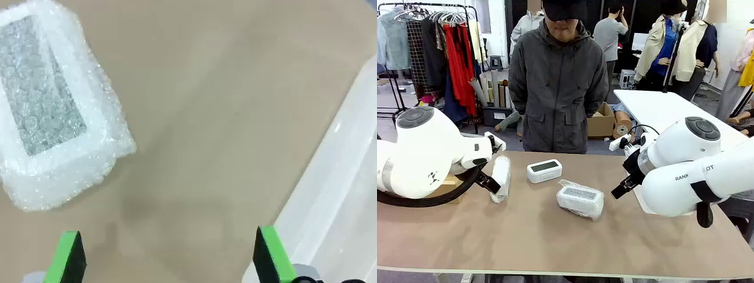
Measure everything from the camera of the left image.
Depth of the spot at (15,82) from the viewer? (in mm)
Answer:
192mm
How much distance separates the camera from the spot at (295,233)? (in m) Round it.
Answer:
0.23m
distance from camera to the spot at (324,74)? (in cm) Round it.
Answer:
32cm
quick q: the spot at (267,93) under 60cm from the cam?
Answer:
yes
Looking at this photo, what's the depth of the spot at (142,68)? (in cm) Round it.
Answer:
28cm
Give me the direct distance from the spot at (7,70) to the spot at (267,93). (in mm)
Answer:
227mm
